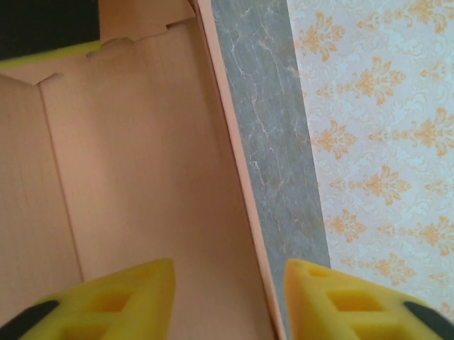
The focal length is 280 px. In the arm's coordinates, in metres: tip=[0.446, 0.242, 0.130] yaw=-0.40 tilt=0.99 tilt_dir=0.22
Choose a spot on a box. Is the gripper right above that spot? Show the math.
Box: pixel (74, 187)
Going straight down, the gripper lands at: (89, 234)
Gap right in the picture ≈ -0.014 m
Gap up in the picture ≈ 0.027 m
Picture right, in the arm's axes = (cos(yaw), sin(yaw)) = (cos(-0.40), sin(-0.40)) = (0.921, -0.389)
Picture up, in the arm's axes = (-sin(yaw), cos(yaw)) = (0.389, 0.921)
Move = gap right * picture right + gap up * picture up = -0.014 * (0.921, -0.389) + 0.027 * (0.389, 0.921) = (-0.002, 0.030) m
Goal = tip + move = (0.446, 0.242) + (-0.002, 0.030) = (0.444, 0.272) m
Distance to move = sqrt((-0.002)^2 + 0.030^2) = 0.030 m
Lined up (within 0.02 m)? 0.030 >= 0.02, so no
